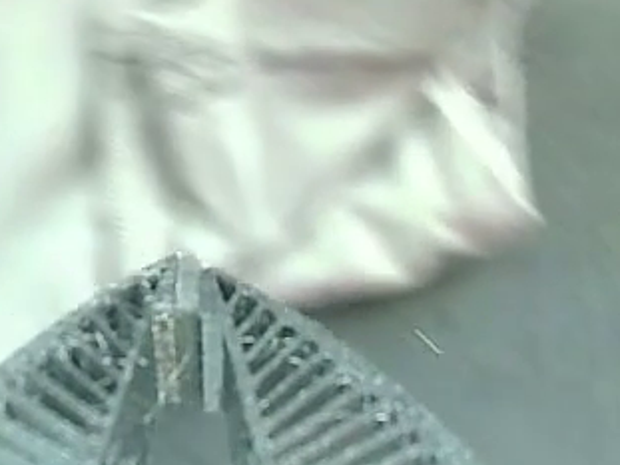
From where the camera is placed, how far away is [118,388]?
0.10 m

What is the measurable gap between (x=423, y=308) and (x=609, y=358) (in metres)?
0.05

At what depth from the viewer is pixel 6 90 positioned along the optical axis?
195mm

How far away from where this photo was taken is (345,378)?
10.7 centimetres

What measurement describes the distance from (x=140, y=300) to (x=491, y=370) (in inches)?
5.20

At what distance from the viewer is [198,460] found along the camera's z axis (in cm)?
22.4

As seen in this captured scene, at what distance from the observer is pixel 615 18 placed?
233mm

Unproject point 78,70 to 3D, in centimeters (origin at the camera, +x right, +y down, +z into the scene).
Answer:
(-5.2, -3.6, 19.7)

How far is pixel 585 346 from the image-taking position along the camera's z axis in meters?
0.24

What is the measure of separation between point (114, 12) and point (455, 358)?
4.62 inches

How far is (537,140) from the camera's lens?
232 mm

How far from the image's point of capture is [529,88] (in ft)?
0.76

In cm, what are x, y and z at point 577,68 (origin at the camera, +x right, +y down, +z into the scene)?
(6.7, -4.1, 23.3)

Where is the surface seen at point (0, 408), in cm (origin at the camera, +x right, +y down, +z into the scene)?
(-3.3, 1.9, 9.8)

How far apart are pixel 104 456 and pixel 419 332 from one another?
0.470ft

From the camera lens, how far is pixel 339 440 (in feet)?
0.32

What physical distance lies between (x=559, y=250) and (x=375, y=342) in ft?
0.17
